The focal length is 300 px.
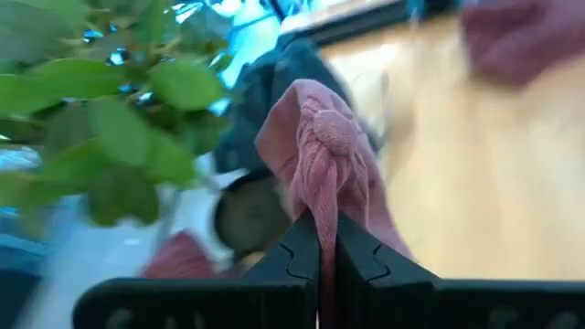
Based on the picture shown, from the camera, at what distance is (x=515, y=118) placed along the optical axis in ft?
1.399

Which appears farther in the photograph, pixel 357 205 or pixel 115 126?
pixel 115 126

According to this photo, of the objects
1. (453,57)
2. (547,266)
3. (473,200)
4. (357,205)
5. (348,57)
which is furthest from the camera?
(348,57)

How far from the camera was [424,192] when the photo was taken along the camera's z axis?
1.414ft

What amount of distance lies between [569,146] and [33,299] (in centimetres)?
290.7

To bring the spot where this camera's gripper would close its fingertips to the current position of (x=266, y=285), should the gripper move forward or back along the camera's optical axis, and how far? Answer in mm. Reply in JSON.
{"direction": "back", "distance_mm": 75}

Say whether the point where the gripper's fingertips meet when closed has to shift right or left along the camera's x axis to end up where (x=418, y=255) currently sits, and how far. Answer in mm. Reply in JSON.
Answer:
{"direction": "right", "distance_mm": 154}

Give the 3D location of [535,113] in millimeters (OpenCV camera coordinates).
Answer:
(343, -77, 419)

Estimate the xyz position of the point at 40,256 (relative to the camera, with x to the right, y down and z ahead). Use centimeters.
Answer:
(-198.3, 69.2, 228.2)

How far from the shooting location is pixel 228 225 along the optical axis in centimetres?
44.1

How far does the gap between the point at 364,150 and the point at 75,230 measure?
284.5cm

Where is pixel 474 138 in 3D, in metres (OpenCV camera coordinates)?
(0.268, -0.044, 0.439)

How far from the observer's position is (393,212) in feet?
1.428

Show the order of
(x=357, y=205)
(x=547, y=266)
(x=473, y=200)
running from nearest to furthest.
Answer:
1. (x=357, y=205)
2. (x=547, y=266)
3. (x=473, y=200)

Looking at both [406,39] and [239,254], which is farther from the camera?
[406,39]

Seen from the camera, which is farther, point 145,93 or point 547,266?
point 547,266

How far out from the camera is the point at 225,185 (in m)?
0.477

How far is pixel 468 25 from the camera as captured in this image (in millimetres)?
514

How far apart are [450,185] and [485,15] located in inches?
12.10

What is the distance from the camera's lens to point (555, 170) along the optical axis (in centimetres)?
37.3

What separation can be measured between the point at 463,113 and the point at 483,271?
0.799 ft

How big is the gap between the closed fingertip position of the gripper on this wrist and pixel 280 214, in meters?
0.313

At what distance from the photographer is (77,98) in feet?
0.541

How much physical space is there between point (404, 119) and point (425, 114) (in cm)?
3.4

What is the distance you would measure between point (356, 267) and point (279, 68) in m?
0.343

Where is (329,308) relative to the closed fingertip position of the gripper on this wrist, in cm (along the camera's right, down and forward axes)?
(-0.1, 1.9, -3.1)

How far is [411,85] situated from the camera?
54.0cm
